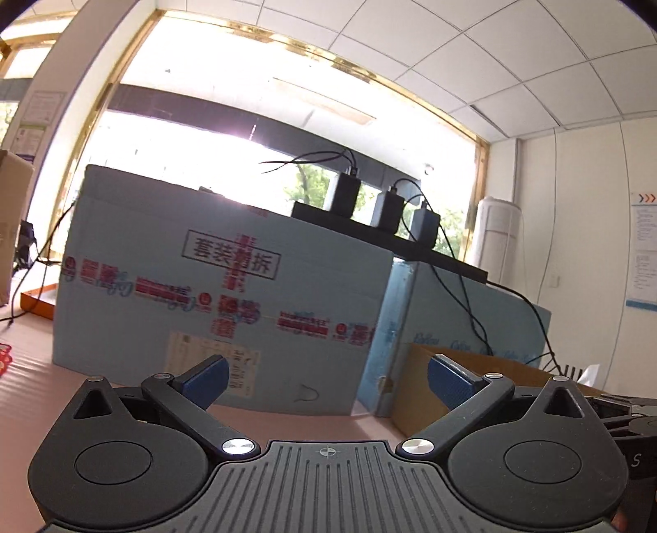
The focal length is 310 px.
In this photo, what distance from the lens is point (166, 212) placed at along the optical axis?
1.117ft

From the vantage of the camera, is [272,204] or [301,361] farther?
[272,204]

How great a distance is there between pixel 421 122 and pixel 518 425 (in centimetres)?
327.5

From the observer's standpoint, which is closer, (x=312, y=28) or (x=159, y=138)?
(x=312, y=28)

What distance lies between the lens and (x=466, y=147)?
110.28 inches

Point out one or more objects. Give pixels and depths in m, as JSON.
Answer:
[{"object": "pink table", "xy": [288, 422], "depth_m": 0.392}, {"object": "large blue carton", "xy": [222, 287], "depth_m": 0.378}]

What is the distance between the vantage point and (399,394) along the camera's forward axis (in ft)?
1.568

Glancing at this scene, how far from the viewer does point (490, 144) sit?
252.2cm

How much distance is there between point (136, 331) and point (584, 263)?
2.357m

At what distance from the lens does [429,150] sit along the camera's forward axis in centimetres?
325.9

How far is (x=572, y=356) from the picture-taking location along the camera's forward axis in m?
1.523

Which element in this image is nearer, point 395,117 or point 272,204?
point 395,117

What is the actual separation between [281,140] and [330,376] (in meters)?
3.546

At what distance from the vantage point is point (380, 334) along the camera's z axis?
532 mm

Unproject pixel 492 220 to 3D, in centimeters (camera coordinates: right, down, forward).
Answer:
(112.6, -43.3, 186.5)

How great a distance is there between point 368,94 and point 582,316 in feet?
8.548

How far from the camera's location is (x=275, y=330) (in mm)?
410

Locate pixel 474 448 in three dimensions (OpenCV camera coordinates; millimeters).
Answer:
(33, 37, 56)
